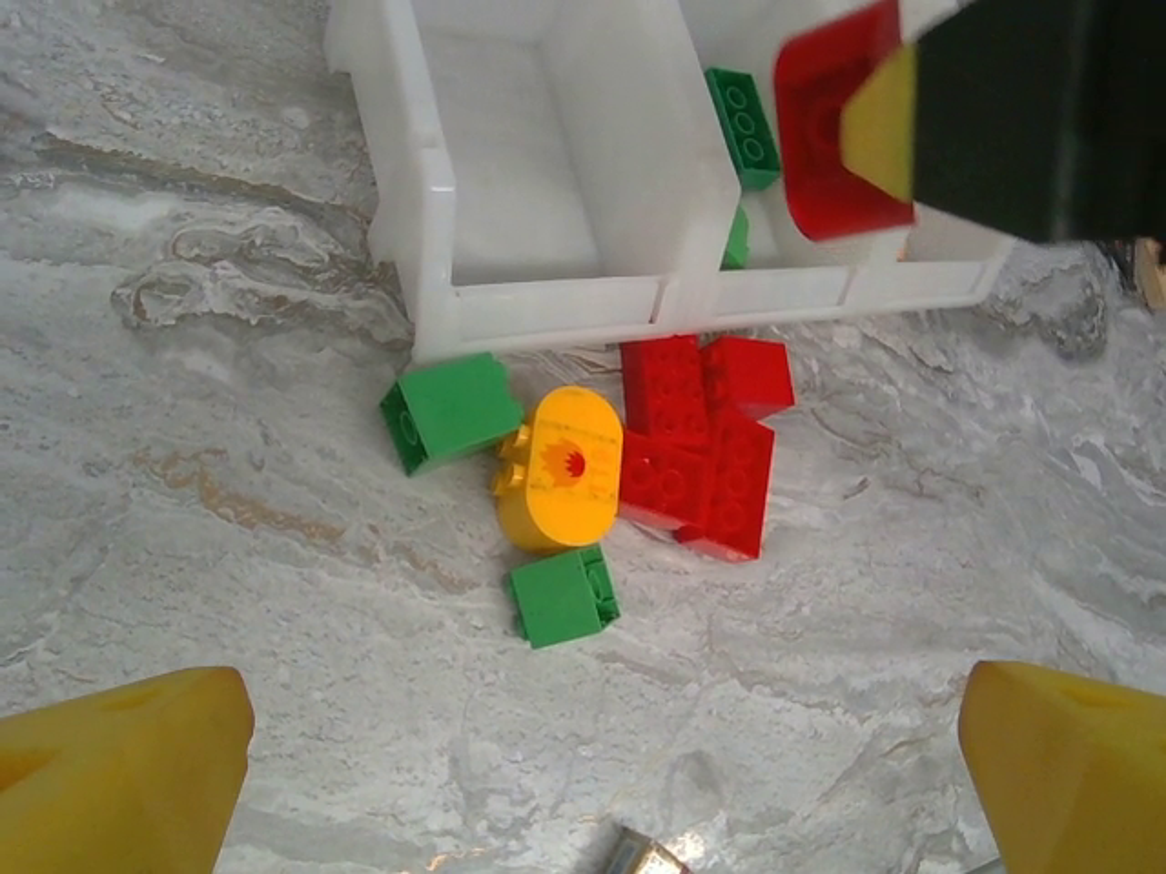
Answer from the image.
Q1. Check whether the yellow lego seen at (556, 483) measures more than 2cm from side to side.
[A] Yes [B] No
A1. A

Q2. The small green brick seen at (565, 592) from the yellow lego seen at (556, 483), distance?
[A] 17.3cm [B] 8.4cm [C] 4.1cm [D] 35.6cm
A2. C

